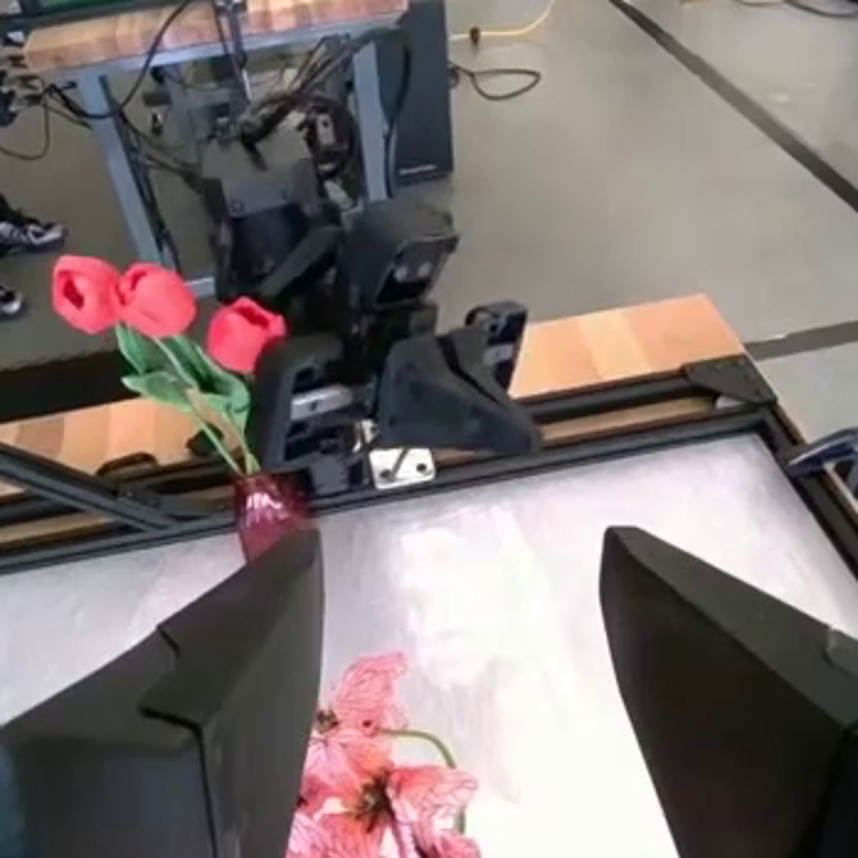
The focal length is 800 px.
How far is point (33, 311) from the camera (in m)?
2.345
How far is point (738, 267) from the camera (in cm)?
215.6
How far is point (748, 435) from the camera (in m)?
0.665
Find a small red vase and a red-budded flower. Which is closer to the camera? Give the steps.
Small red vase: at (272, 509), depth ≈ 58.8 cm
Red-budded flower: at (245, 324), depth ≈ 41.6 cm
Depths: 41.6 < 58.8
Answer: red-budded flower
